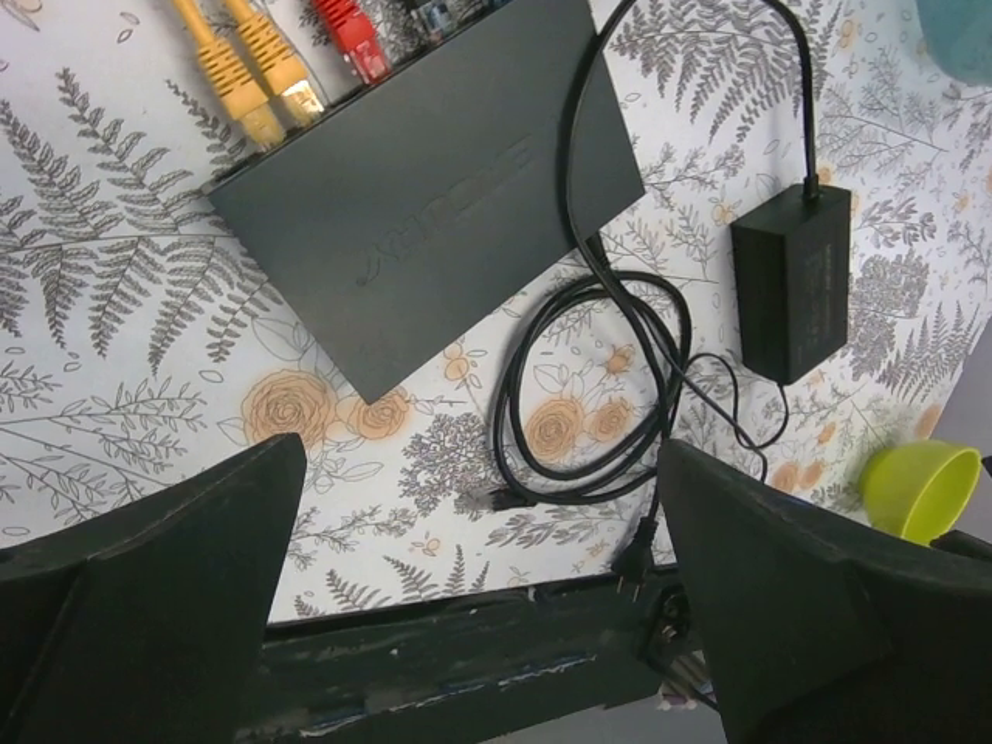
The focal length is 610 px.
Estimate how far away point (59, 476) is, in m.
0.224
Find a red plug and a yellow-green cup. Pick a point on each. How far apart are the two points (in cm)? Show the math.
Red plug: pixel (354, 37), depth ~ 20.3 cm
Yellow-green cup: pixel (915, 485), depth ~ 50.0 cm
Offset across the image ~ 45.2 cm
Depth offset = 50.0 - 20.3 = 29.7 cm
Distance = sqrt(offset across the image**2 + depth offset**2) = sqrt(45.2**2 + 29.7**2) = 54.1 cm
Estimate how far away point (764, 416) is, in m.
0.440
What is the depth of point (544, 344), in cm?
31.4
